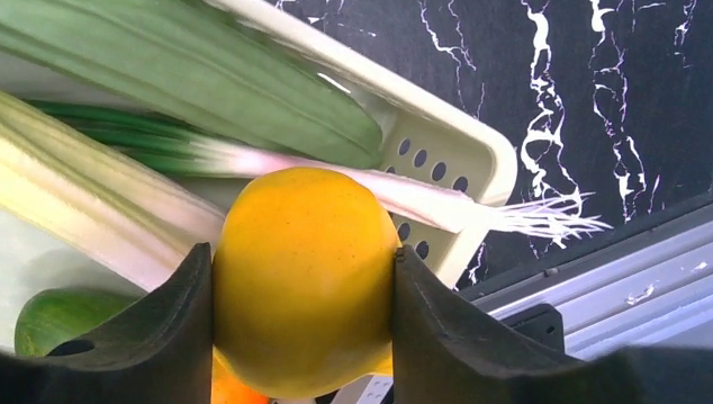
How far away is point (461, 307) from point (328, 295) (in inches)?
1.34

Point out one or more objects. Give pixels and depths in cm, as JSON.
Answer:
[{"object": "yellow pear", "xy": [305, 278], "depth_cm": 11.8}]

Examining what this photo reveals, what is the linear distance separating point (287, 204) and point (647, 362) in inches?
3.98

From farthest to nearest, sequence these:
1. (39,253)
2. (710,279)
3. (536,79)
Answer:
(710,279) → (536,79) → (39,253)

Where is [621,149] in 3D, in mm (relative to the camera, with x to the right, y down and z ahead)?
(156, -31, 300)

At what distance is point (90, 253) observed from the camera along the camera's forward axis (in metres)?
0.151

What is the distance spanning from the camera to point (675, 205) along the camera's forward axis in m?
0.334

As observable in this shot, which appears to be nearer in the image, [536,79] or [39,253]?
[39,253]

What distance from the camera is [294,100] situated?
174 mm

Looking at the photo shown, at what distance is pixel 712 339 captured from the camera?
0.405m

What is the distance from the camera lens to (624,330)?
0.370 meters

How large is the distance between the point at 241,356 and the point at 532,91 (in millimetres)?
213

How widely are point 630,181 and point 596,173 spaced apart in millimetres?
28

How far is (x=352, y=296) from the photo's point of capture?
120 millimetres

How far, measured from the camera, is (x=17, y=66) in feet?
0.574

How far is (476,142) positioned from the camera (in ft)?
0.568

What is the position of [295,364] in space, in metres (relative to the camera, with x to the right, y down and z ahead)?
(-0.015, 0.040, 0.120)

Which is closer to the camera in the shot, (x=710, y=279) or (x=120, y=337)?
(x=120, y=337)
